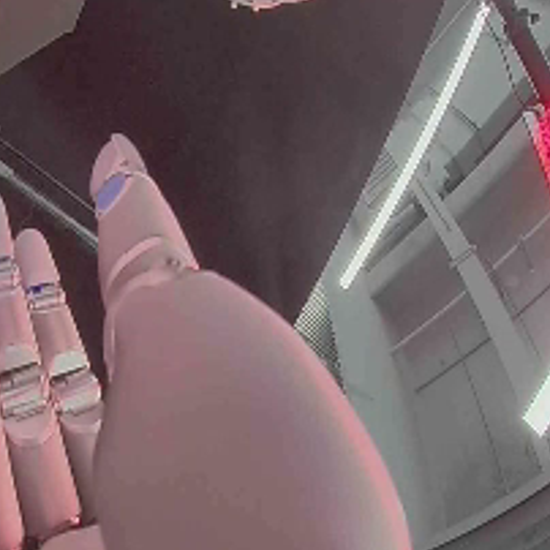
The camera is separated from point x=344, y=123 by 48.0in.
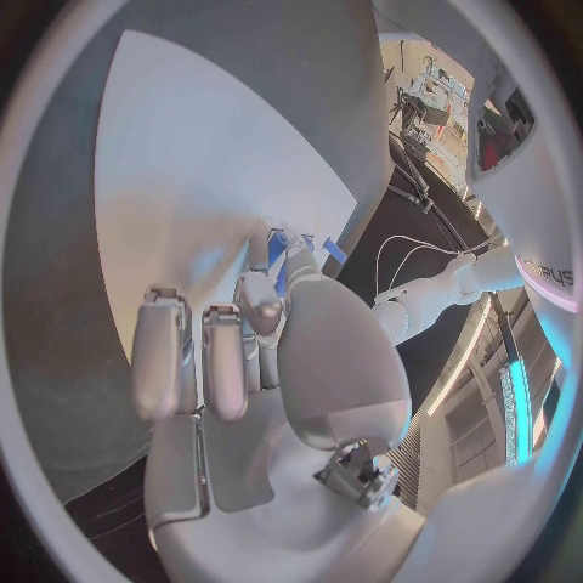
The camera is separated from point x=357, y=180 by 10.3in.
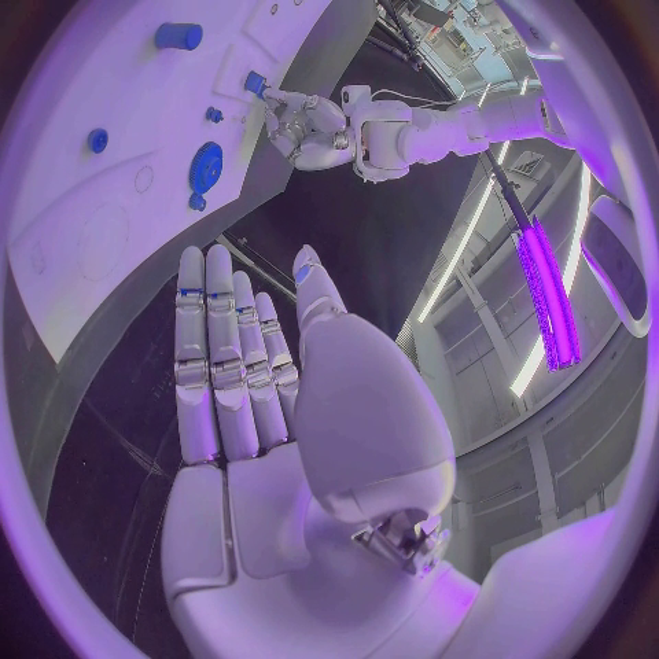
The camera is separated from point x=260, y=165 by 14.5in.
